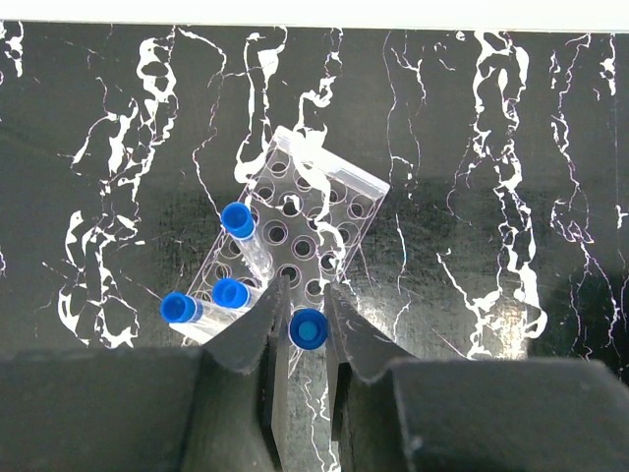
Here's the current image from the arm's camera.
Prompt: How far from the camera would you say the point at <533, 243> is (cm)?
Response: It's 26.5 centimetres away.

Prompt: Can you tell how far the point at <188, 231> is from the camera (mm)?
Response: 254 millimetres from the camera.

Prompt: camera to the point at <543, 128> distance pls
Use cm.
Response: Close to 26.8 centimetres.

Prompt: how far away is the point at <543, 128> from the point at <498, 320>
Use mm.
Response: About 138 millimetres apart.

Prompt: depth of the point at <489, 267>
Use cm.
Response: About 26.3 centimetres.

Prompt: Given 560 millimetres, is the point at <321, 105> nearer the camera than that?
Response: yes

